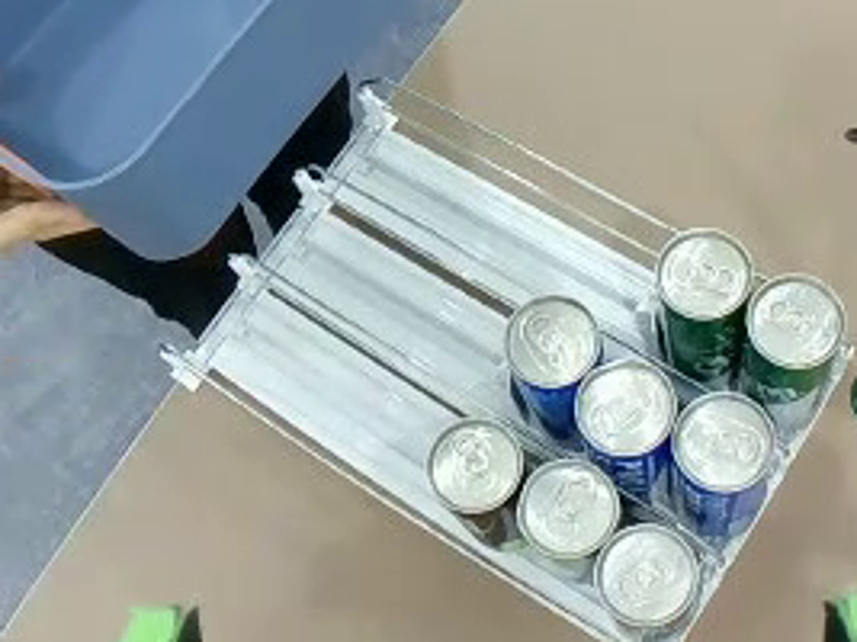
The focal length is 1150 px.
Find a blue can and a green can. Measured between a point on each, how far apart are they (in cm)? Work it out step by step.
Blue can: at (624, 399), depth ≈ 57.8 cm
Green can: at (701, 271), depth ≈ 60.2 cm
Gap across the image ≈ 7.7 cm
Depth gap = 60.2 − 57.8 = 2.4 cm
Straight-line distance = √(gap across the image² + depth gap²) = √(7.7² + 2.4²) = 8.1 cm
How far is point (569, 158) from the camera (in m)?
0.80
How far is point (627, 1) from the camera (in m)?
0.84
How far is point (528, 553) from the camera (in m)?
0.68
